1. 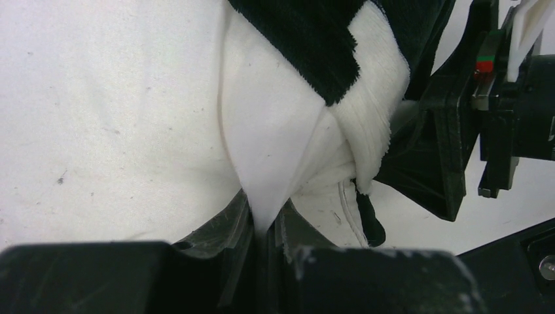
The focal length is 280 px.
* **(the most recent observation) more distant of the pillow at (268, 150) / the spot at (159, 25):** the spot at (159, 25)
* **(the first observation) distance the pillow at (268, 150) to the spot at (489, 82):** 11.0 cm
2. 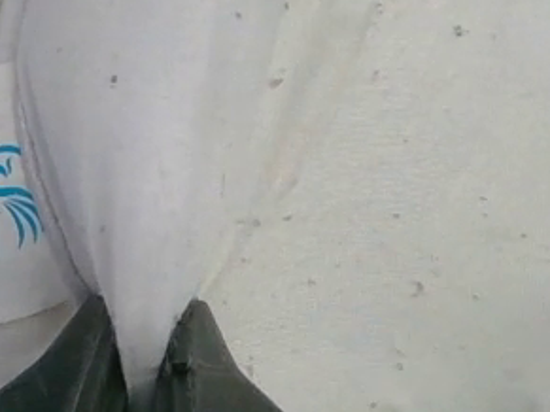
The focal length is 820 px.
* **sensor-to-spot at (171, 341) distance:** 11.8 cm
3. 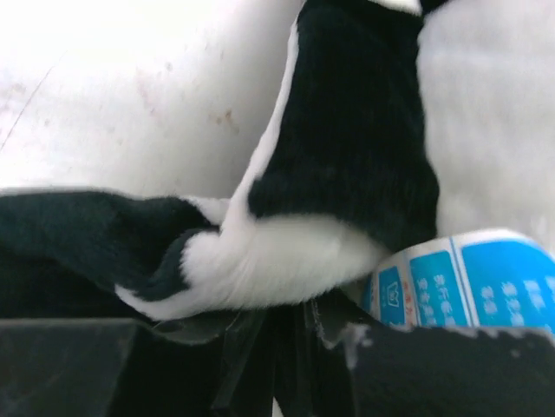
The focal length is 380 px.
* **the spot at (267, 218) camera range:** 9.6 cm
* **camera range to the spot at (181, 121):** 21.8 cm
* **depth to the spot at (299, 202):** 9.9 cm
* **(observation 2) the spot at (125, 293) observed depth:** 13.7 cm
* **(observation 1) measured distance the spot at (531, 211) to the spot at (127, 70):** 48.7 cm
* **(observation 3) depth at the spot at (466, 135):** 14.6 cm
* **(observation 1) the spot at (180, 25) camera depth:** 30.2 cm
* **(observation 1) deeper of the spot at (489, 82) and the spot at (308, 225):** the spot at (489, 82)
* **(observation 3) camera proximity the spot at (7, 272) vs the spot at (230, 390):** the spot at (230, 390)
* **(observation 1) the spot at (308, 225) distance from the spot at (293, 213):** 1.3 cm
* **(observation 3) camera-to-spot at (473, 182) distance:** 13.5 cm
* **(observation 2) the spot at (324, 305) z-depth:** 22.0 cm
